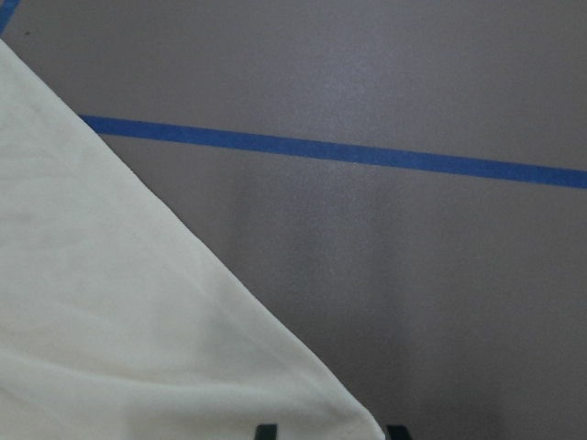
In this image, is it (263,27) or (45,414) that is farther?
(263,27)

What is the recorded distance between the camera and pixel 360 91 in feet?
0.755

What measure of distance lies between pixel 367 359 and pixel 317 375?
0.022m

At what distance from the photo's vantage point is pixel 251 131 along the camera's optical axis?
22.0 centimetres

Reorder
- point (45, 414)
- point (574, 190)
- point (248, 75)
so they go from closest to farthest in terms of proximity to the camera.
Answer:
point (45, 414) → point (574, 190) → point (248, 75)

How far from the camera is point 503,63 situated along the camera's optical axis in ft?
0.777

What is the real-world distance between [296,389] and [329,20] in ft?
0.667

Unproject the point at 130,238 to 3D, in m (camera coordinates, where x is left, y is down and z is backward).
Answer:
(0.076, 0.009, -0.196)

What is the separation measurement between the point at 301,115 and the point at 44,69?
148mm

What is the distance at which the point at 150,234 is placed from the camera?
7.74 inches

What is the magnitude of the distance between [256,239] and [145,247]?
0.166ft

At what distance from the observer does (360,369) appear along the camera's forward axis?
17.4 centimetres

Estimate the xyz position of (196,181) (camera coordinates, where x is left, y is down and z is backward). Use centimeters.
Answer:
(4.8, -1.8, -20.9)

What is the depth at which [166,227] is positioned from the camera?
0.649ft

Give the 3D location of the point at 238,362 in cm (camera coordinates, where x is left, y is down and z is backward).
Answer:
(2.3, 5.9, -17.3)

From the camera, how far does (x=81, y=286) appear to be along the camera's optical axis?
187mm

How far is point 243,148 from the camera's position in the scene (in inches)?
8.51

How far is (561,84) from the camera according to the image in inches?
9.09

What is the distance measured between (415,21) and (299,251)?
158mm

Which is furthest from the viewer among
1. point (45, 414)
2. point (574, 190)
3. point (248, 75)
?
point (248, 75)

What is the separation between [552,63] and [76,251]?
0.268 metres

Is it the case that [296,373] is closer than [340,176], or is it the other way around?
[296,373]

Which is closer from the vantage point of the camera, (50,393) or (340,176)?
(50,393)
